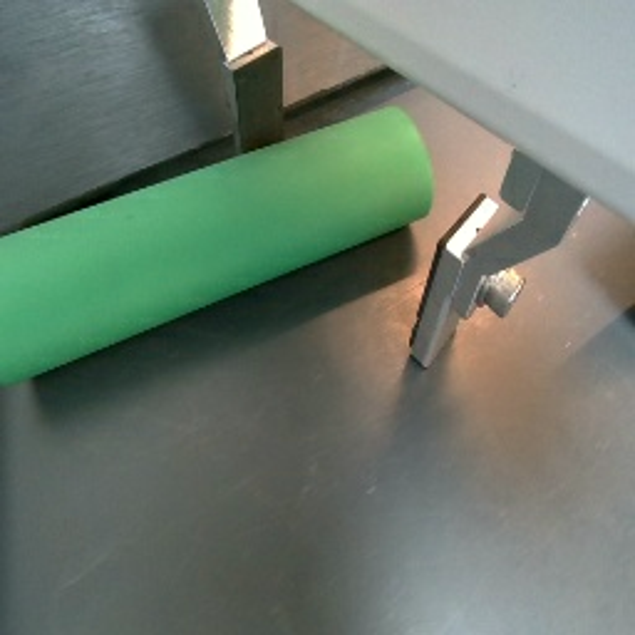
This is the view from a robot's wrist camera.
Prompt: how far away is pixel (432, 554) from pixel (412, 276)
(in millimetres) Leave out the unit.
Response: 75

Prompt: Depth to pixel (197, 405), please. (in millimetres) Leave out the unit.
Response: 125

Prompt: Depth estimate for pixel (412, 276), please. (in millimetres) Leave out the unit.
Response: 148

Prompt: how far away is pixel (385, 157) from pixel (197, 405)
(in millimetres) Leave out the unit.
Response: 91

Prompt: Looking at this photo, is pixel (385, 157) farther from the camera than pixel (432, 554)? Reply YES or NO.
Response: YES.

